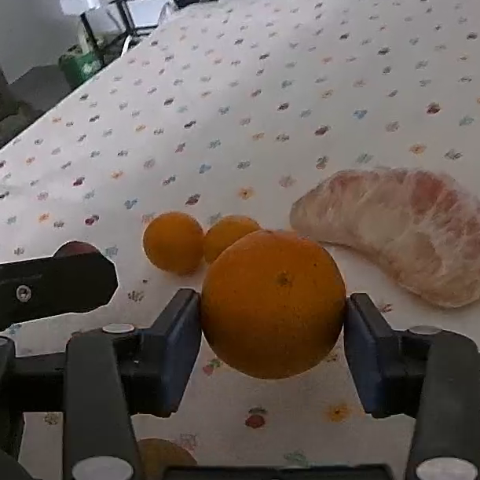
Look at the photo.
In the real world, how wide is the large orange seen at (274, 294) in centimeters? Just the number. 3
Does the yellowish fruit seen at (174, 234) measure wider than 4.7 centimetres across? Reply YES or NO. NO
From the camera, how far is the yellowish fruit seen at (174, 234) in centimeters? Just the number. 23
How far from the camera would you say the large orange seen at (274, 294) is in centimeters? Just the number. 12
